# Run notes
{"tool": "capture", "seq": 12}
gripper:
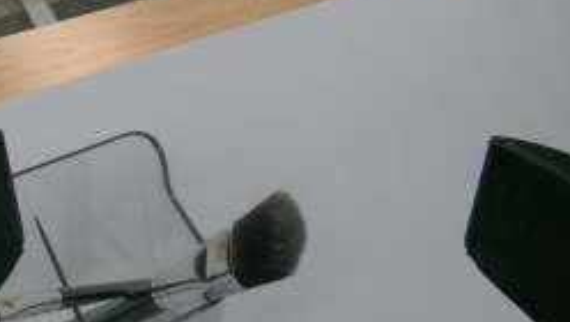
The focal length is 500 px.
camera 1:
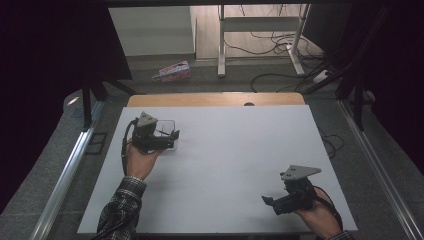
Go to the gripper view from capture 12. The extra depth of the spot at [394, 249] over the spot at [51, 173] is 12.1 centimeters.
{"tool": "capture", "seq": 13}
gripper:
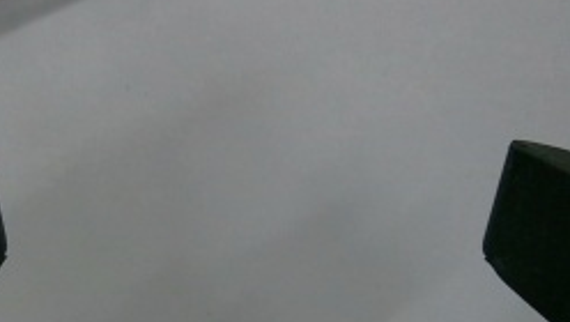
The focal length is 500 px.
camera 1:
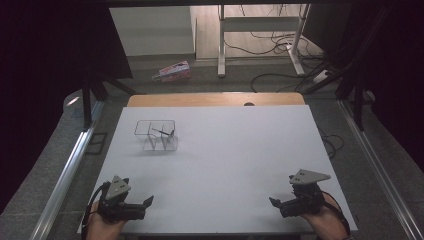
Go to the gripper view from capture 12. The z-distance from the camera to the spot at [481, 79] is 38.2 centimeters.
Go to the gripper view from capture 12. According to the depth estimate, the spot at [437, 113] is 35.0 centimeters from the camera.
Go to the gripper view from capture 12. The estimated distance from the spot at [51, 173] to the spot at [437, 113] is 26.7 centimeters.
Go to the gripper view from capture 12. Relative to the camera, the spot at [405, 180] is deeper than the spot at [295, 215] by 19.2 centimeters.
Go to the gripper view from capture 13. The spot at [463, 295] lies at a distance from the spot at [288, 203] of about 6.4 centimeters.
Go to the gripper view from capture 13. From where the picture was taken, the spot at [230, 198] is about 17.7 centimeters away.
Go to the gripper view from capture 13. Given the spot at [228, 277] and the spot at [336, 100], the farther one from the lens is the spot at [336, 100].
